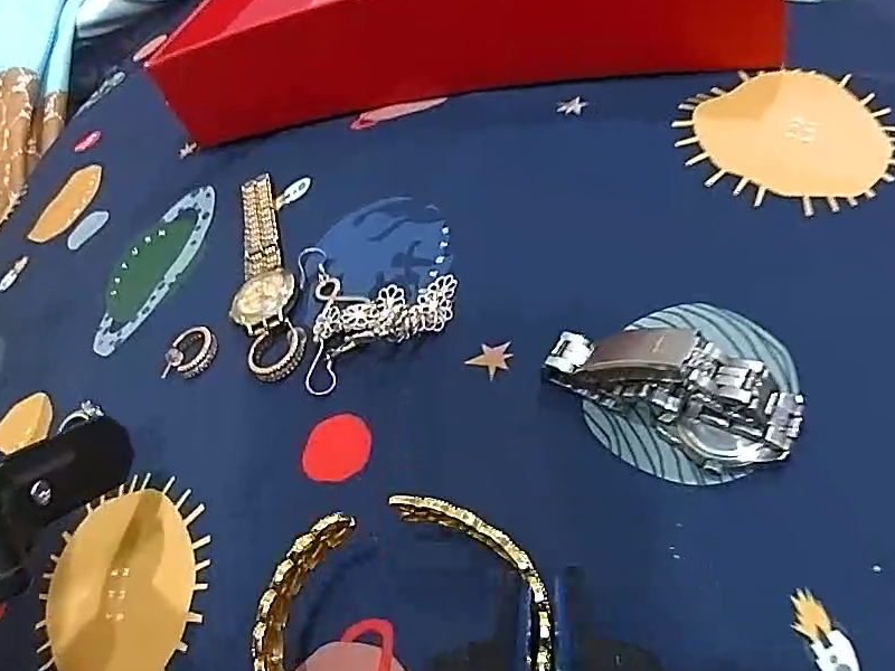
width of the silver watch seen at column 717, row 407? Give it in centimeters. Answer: 2.2 cm
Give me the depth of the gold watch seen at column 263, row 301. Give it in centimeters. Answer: 19.6 cm
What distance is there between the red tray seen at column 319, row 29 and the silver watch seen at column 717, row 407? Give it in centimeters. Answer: 18.7 cm
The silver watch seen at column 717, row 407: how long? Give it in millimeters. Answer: 47 mm
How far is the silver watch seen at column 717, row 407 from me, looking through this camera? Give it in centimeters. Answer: 13.8 cm
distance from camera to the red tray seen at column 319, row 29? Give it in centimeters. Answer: 20.3 cm
